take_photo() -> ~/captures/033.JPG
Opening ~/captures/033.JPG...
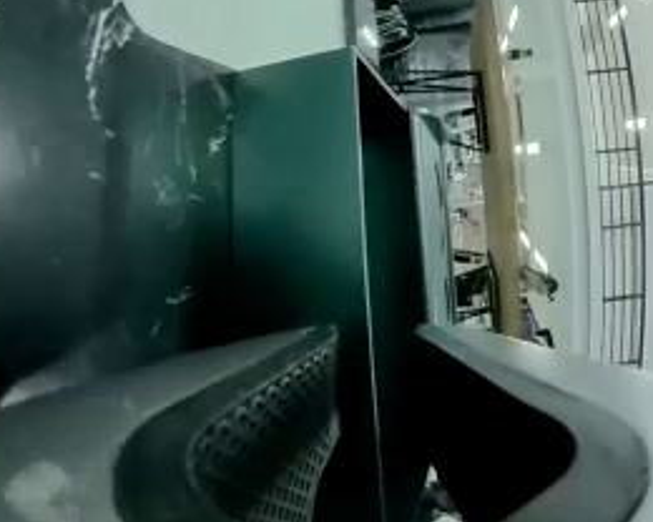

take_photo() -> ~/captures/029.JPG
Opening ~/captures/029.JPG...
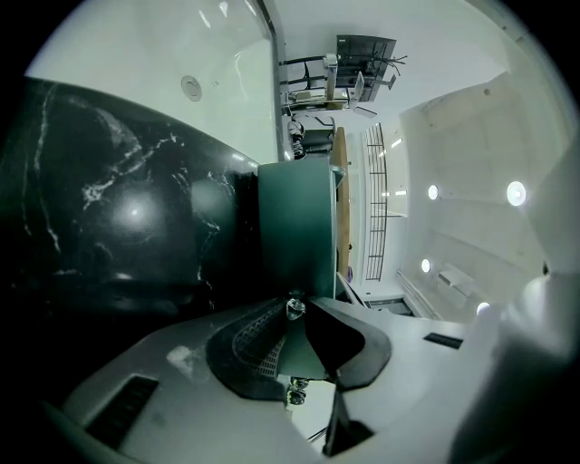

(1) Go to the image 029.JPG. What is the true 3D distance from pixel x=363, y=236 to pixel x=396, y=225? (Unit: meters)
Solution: 1.78 metres
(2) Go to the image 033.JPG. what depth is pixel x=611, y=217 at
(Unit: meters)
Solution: 4.97 metres
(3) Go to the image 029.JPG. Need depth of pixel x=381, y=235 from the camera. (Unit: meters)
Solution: 5.51 metres
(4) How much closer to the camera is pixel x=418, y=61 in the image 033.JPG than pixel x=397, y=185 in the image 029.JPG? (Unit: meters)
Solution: 2.82 metres
